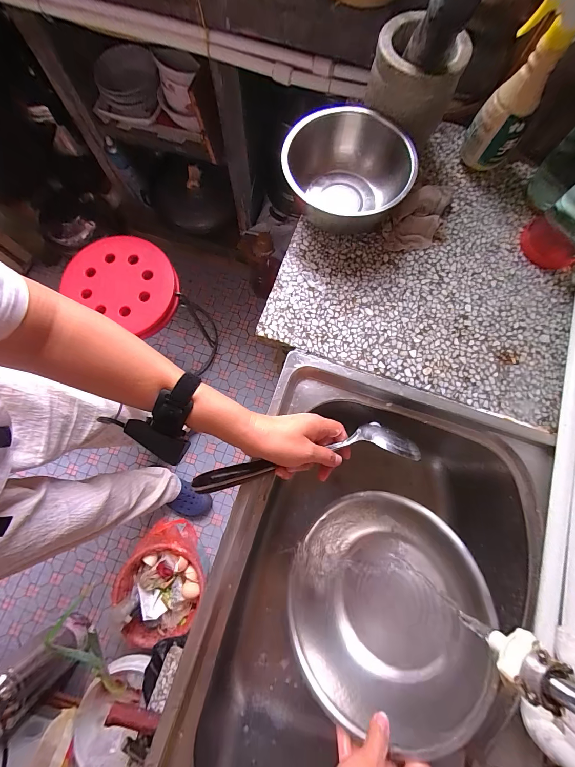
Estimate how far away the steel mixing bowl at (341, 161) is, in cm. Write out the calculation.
Opposite edges: (281, 168), (418, 168)
True size ~ 21.2 cm
Apparent size = 418 - 281 = 137 px
Focal length ~ 300 px
Distance from the camera = focal length * true size / apparent size = 300 * 21.2 / 137 = 46.4 cm
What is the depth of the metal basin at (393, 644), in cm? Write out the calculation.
Opposite edges: (393, 494), (393, 754)
True size ~ 35.2 cm
Apparent size = 754 - 494 = 260 px
Distance from the camera = focal length * true size / apparent size = 300 * 35.2 / 260 = 40.6 cm
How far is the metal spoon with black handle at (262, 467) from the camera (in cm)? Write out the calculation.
Opposite edges: (190, 484), (418, 447)
True size ~ 29.4 cm
Apparent size = sqrt((418 - 190)**2 + (484 - 447)**2) = 231 px
Distance from the camera = focal length * true size / apparent size = 300 * 29.4 / 231 = 38.2 cm
